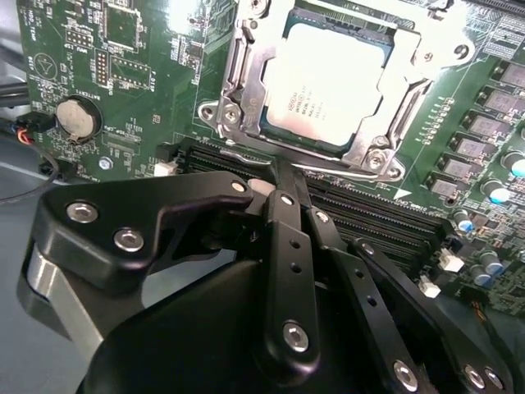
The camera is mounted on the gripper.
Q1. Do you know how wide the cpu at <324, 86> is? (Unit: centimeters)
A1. 4.9 centimeters

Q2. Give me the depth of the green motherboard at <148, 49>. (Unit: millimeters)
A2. 149 millimeters

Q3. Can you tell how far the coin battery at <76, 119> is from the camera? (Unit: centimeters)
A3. 16.7 centimeters

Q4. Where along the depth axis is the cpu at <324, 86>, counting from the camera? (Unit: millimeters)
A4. 136 millimeters

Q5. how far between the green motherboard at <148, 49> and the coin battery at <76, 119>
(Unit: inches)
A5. 2.2 inches

